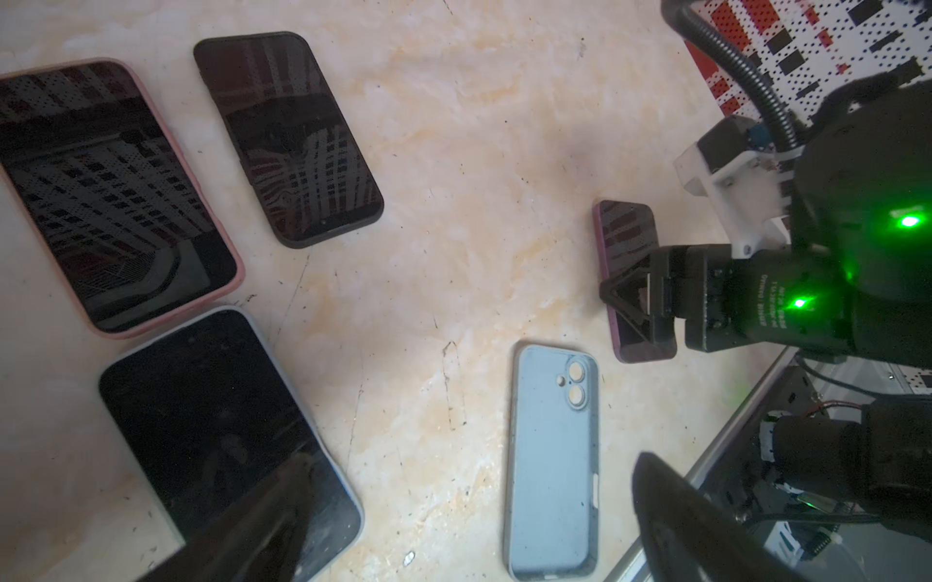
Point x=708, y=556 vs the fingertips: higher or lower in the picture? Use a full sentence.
Point x=708, y=556 is lower in the picture.
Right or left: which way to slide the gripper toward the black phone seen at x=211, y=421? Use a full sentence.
Aligning the TCP with the black phone seen at x=211, y=421 requires a shift to the left.
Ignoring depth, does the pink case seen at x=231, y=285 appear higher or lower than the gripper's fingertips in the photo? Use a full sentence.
In the photo, the pink case seen at x=231, y=285 appears higher than the gripper's fingertips.
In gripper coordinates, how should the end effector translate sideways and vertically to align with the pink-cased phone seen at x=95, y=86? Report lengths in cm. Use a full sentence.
To line the gripper up with the pink-cased phone seen at x=95, y=86 in its own frame, it should move 21.7cm left and 10.0cm up.
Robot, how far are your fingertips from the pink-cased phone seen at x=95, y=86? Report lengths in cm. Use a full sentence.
Distance from the claw tips to the pink-cased phone seen at x=95, y=86 is estimated at 28.8cm.
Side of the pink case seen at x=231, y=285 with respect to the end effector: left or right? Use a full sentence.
Relative to the gripper, the pink case seen at x=231, y=285 is on the left.
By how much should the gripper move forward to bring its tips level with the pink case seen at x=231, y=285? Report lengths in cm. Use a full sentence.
The remaining forward travel before the fingers are even with the pink case seen at x=231, y=285 is 11.6cm.
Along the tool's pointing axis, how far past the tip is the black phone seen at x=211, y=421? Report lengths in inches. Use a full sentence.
The approach-axis offset between the TCP and the black phone seen at x=211, y=421 is 2.7in.
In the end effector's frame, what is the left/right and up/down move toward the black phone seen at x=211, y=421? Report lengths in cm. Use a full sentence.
The sideways and vertical offset from the gripper's axis to the black phone seen at x=211, y=421 is 14.1cm left and 5.3cm down.
